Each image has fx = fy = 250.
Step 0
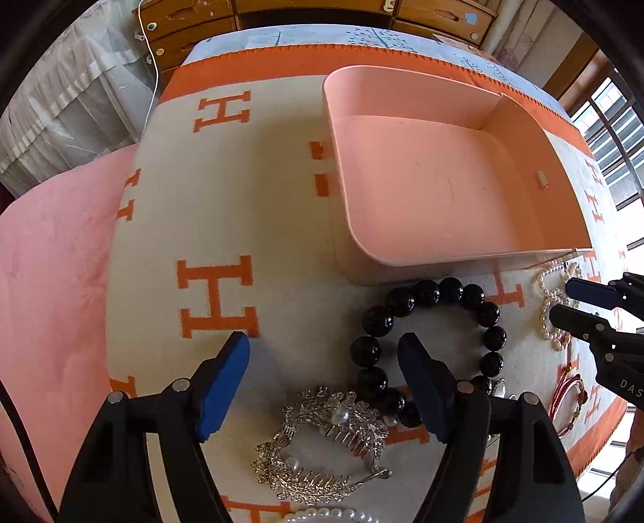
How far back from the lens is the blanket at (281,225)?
135 mm
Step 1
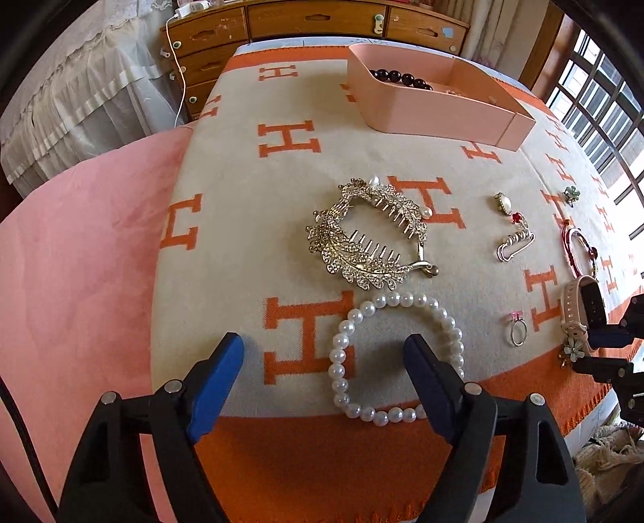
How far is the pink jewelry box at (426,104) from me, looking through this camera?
147 mm
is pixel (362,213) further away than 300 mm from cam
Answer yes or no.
no
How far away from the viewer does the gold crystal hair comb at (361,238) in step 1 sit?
138 mm
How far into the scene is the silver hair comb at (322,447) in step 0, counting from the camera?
109 mm
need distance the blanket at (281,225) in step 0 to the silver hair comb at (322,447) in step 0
125 mm
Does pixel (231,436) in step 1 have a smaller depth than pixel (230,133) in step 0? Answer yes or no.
yes
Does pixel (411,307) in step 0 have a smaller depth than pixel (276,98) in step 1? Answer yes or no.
yes
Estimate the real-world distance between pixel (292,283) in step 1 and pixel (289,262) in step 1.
12 mm
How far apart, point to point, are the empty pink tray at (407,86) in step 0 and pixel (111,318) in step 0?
251 mm
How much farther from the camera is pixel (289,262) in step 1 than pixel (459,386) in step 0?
65 mm
